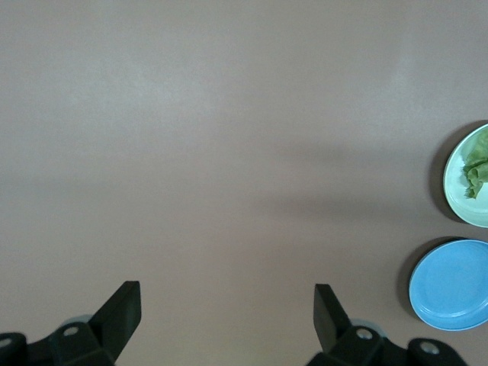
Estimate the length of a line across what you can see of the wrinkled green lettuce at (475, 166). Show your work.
True size ≈ 10.3 cm
Edge pixels: (475, 143), (475, 198)
Size in pixels = 198 − 143 = 55 px
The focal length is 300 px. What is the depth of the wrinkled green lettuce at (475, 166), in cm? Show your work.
Depth = focal length × true size / size in pixels = 300 × 10.3 / 55 = 56.2 cm
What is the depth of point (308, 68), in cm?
51.1
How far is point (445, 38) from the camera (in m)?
0.501
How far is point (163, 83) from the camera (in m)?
0.517
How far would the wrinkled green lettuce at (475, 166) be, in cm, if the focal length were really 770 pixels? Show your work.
Depth = focal length × true size / size in pixels = 770 × 10.3 / 55 = 144.2 cm
